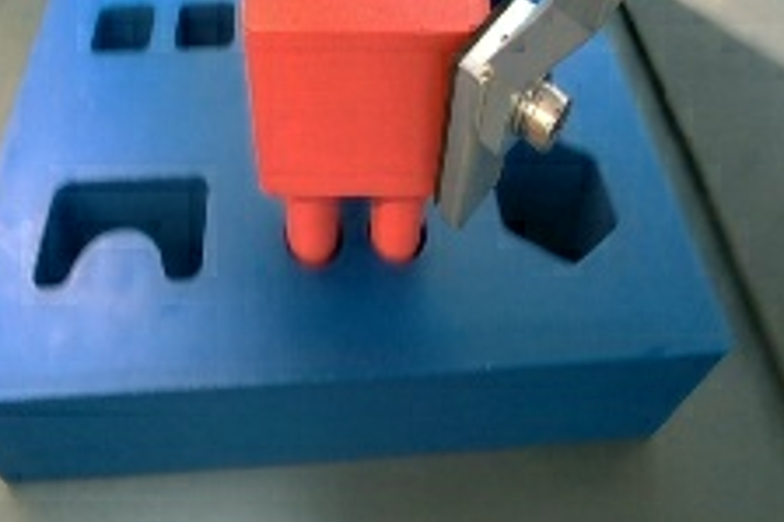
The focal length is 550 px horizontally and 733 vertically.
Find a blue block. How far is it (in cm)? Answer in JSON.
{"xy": [127, 299], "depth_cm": 15.9}
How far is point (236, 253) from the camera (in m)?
0.17
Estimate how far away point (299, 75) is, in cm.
11.5
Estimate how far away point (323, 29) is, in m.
0.11
